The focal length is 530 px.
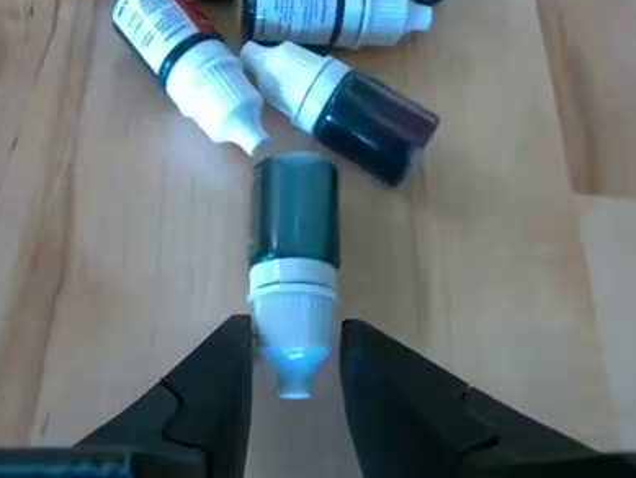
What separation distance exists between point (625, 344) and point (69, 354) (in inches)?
4.78

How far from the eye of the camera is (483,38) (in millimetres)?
156

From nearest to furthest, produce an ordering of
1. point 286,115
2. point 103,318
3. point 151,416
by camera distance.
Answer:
point 151,416
point 103,318
point 286,115

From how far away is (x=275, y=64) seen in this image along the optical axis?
0.121 m

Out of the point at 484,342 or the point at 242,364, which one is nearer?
the point at 242,364

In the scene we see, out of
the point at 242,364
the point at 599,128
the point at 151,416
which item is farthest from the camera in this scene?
the point at 599,128

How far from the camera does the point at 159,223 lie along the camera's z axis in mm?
114

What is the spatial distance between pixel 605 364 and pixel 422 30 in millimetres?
91

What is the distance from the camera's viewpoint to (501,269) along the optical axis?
5.04 inches

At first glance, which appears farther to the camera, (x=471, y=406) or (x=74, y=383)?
(x=74, y=383)

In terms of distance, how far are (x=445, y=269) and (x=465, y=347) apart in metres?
0.018

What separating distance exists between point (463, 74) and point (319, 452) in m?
0.105

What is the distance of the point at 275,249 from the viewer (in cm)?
10.1

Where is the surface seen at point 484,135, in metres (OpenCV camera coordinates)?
(0.042, -0.027, 0.143)

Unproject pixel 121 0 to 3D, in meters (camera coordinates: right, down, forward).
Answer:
(-0.044, -0.054, 0.116)

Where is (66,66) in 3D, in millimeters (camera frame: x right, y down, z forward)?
(-62, -43, 125)

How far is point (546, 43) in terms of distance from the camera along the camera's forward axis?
0.160 meters

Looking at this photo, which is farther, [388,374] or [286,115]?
[286,115]

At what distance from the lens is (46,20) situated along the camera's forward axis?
12.8 centimetres

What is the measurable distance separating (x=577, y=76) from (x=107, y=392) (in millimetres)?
148

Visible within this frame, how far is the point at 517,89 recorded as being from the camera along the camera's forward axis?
15.1cm

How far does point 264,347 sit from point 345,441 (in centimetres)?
2.6

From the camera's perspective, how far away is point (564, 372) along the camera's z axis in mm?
121
